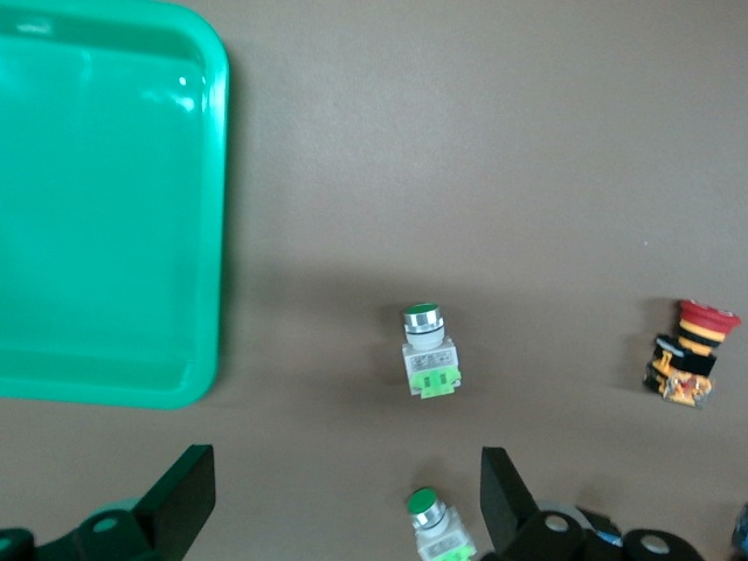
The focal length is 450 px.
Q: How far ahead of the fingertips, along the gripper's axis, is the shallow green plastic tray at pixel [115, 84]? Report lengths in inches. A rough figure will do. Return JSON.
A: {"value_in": 6}
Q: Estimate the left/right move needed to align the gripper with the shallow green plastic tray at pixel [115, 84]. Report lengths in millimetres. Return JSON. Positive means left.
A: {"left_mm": 168}
